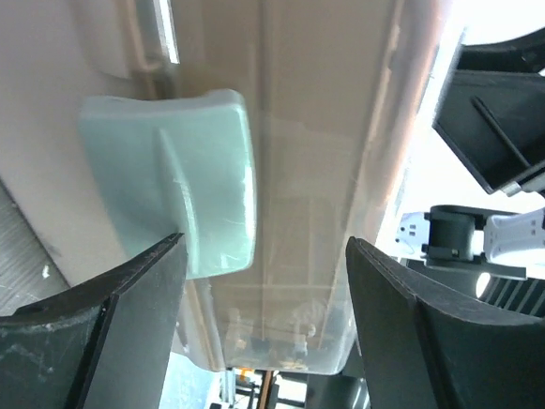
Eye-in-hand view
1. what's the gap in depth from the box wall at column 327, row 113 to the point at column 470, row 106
4.8 cm
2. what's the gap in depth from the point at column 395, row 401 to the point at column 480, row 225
43.0 cm
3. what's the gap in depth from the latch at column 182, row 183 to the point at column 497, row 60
8.2 cm
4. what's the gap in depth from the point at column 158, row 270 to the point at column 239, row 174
2.4 cm
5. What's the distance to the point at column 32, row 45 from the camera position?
13.1 cm
